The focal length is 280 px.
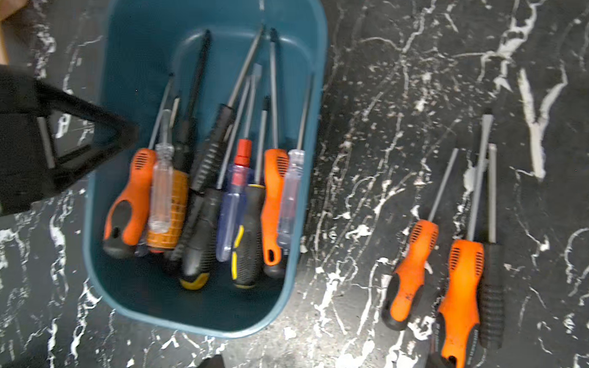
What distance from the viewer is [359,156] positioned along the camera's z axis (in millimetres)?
246

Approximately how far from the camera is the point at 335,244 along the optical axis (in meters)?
0.246

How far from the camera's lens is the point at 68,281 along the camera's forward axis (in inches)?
13.47

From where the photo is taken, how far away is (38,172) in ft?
0.551

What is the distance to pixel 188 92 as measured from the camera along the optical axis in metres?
0.286

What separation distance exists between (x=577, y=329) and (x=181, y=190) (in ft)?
1.079

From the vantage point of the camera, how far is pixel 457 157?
21.9 cm

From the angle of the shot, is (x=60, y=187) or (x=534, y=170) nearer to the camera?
(x=60, y=187)

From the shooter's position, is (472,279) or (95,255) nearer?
(472,279)

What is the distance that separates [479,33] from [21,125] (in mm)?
304

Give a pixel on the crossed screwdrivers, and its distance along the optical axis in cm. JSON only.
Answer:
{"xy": [271, 199], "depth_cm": 23.5}

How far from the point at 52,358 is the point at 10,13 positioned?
14.79 inches

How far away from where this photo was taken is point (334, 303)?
0.242 meters

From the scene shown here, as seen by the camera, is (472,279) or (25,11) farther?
(25,11)

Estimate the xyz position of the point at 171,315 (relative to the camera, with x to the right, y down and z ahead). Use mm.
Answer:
(-92, 94, 221)

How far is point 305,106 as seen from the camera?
10.21 inches

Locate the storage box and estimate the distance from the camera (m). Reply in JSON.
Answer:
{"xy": [212, 2], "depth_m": 0.261}

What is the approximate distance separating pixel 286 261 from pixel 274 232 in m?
0.025

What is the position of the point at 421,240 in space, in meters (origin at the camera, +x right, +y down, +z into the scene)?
(0.099, 0.041, 0.206)
